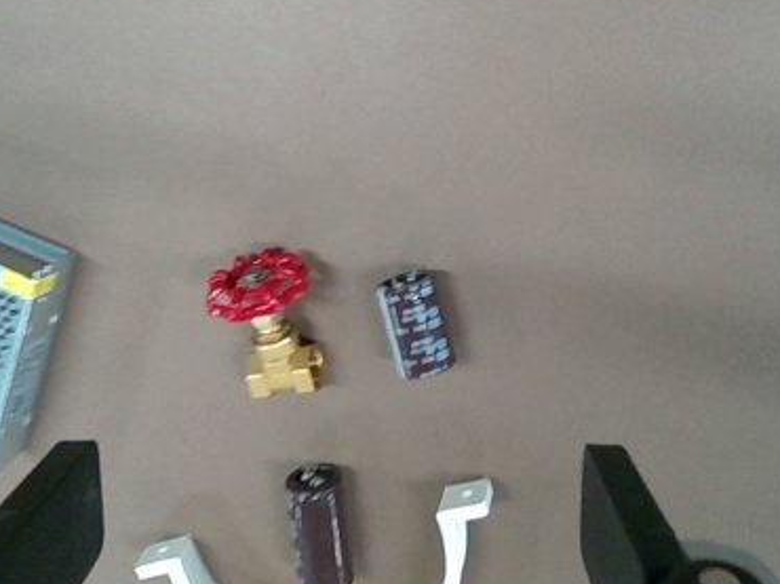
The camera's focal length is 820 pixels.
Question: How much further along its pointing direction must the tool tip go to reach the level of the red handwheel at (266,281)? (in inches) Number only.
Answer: 9.0

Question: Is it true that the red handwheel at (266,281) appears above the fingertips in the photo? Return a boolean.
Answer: true

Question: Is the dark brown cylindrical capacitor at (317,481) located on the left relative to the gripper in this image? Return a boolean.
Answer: true

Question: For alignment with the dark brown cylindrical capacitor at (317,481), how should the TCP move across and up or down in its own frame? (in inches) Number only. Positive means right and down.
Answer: -1.2, 4.6

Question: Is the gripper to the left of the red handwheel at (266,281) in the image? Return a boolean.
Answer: false

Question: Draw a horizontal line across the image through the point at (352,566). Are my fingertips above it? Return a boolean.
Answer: true

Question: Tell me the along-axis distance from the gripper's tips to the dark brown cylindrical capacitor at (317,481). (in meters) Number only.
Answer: 0.252

